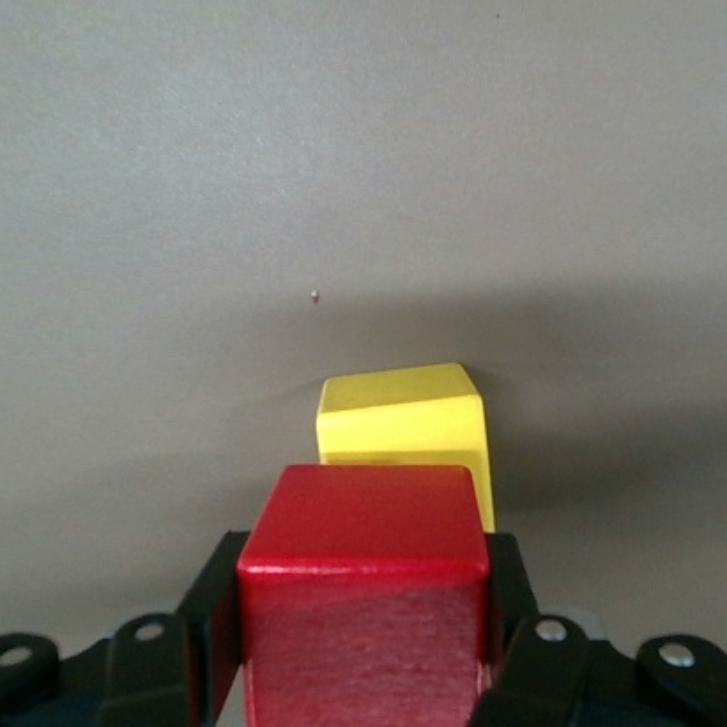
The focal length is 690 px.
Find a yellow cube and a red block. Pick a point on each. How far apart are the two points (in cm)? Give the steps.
Yellow cube: pixel (404, 416), depth ~ 18.5 cm
Red block: pixel (365, 584), depth ~ 13.3 cm
Gap in the image plane ~ 2.6 cm
Depth gap = 18.5 - 13.3 = 5.2 cm
Distance = sqrt(gap in the image plane**2 + depth gap**2) = sqrt(2.6**2 + 5.2**2) = 5.8 cm
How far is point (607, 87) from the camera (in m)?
0.23
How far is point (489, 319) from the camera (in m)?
0.24
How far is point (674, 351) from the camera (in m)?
0.24
